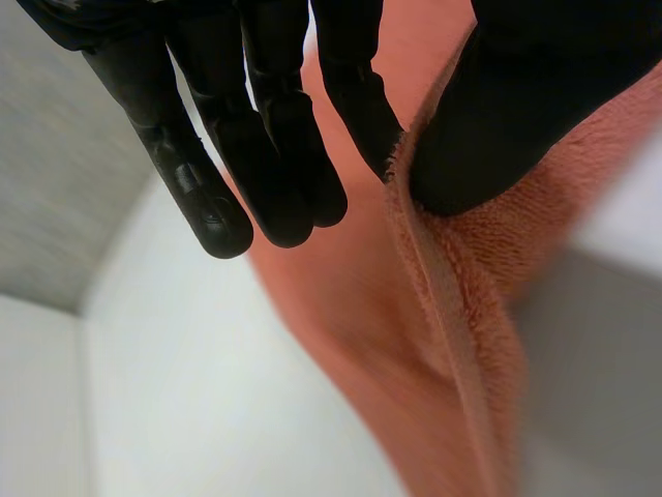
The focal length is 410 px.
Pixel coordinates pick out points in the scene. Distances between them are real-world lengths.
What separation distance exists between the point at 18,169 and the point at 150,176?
0.166 meters

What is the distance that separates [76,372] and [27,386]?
64mm

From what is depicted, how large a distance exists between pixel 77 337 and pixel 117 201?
20.7cm

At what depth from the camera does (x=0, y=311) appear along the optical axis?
0.525 meters

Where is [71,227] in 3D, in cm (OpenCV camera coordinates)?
(-38.8, -3.7, 60.1)

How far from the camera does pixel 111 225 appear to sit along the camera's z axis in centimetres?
62.9

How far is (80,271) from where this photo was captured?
627mm

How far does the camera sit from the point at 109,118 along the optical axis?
0.579m

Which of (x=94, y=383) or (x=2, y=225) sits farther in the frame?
(x=2, y=225)

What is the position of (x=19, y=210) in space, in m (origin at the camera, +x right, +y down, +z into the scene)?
(-0.435, -0.057, 0.560)

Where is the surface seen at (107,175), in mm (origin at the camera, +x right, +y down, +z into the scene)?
(-336, -114, 602)

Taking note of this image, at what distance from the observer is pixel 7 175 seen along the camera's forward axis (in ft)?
1.772

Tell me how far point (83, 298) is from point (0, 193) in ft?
0.601

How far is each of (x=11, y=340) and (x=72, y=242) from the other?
0.568 feet

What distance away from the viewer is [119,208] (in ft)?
2.056

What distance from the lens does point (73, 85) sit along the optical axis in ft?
1.785

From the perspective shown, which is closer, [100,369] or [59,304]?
[100,369]

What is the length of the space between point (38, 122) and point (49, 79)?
0.192ft

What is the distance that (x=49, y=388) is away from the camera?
44.1cm

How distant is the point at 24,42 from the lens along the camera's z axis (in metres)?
0.503
